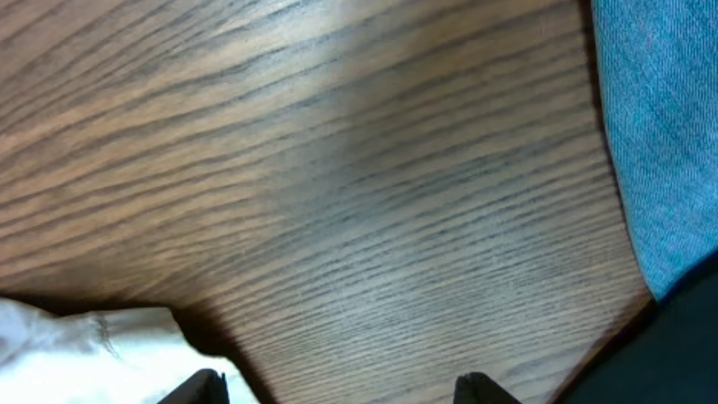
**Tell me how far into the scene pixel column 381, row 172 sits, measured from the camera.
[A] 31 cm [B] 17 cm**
[B]

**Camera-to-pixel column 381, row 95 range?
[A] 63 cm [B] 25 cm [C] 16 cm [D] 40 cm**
[C]

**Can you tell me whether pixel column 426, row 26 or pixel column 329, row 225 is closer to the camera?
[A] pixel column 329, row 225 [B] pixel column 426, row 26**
[B]

